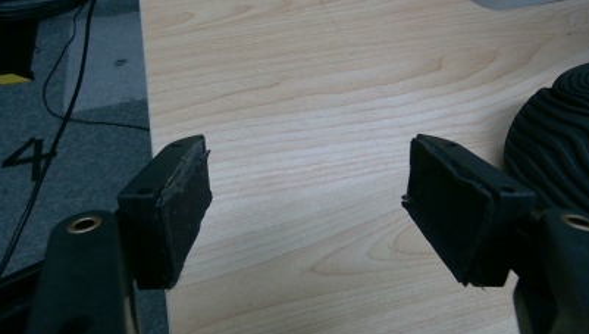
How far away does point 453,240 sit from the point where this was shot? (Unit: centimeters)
approx. 8.5 cm
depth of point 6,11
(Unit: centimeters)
approx. 114.0 cm
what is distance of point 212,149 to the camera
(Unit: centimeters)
approx. 19.3 cm
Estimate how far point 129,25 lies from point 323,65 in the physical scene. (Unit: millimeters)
approx. 1241 mm
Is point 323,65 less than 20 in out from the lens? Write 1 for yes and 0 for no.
1
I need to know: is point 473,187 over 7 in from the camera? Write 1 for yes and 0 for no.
0
